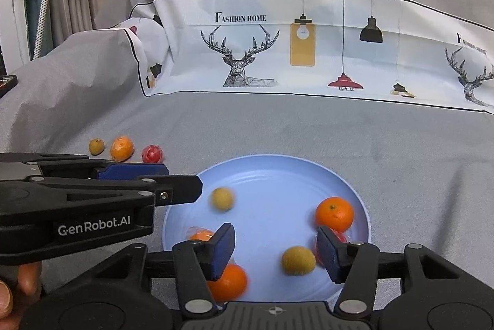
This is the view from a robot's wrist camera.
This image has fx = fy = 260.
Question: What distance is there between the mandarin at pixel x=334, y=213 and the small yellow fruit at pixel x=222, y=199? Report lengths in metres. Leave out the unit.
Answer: 0.114

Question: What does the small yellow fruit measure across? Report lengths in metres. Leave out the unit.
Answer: 0.025

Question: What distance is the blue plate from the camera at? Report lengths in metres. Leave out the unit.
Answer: 0.317

